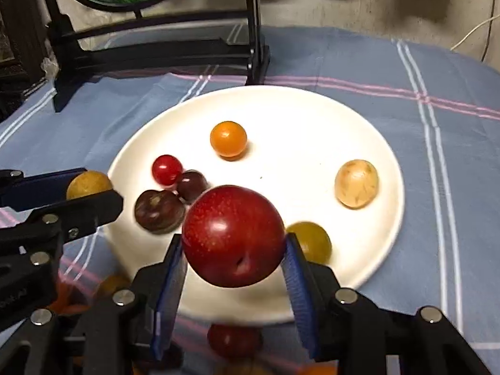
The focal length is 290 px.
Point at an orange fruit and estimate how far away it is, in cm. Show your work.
Pixel: (228, 137)
Edges: (210, 139), (247, 139)
Apparent size = 247 - 210 = 37 px
Actual size: about 3.5 cm
Depth = focal length * actual size / apparent size = 290 * 3.5 / 37 = 27.4 cm
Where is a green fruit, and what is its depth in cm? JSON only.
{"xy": [315, 244], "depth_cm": 17.5}
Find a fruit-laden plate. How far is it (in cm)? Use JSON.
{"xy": [302, 135], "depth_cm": 29.3}
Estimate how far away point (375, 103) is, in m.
0.311
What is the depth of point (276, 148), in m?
0.289
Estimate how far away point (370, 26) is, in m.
0.835
